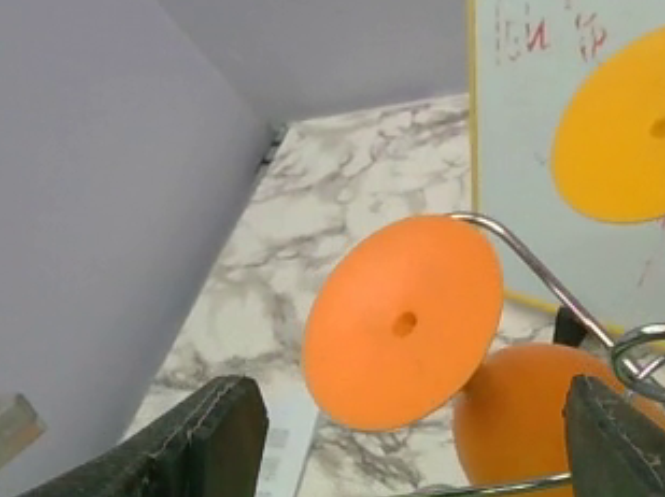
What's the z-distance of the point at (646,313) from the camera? 55.7 cm
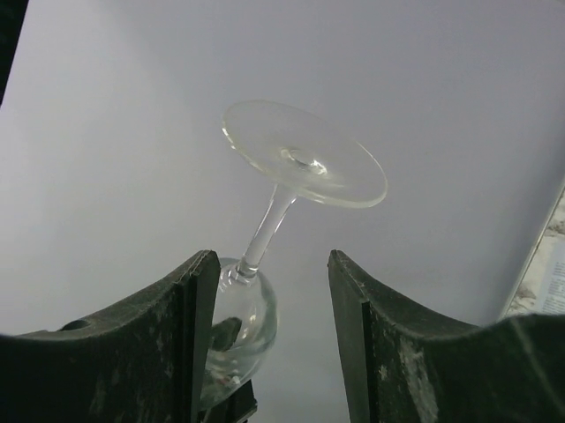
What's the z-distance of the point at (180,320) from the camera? 9.6 cm
